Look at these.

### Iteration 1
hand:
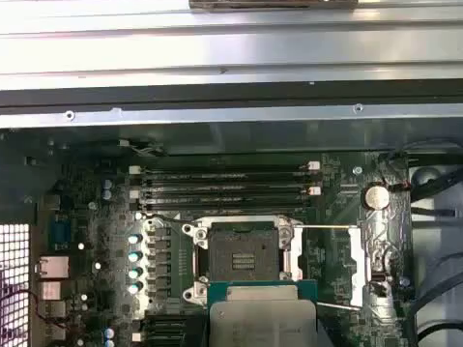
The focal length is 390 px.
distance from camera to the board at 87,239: 32.8 centimeters
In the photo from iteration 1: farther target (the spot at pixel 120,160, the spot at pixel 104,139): The spot at pixel 120,160
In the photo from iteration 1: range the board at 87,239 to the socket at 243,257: 13.4 centimeters

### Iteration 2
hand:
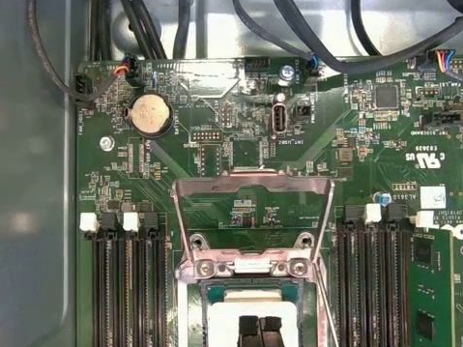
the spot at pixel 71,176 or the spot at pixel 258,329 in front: The spot at pixel 258,329
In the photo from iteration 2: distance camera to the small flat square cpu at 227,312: 18.6 centimeters
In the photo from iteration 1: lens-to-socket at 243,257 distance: 31.9 centimeters

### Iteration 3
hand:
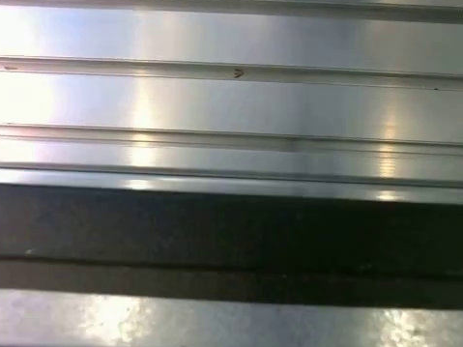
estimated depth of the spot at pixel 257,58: 22.8 centimeters
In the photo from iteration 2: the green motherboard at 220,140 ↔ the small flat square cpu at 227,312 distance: 8.6 centimeters
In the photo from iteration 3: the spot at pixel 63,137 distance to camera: 23.0 centimeters
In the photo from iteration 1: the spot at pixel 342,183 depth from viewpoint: 32.5 centimeters
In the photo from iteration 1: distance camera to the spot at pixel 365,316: 31.3 centimeters
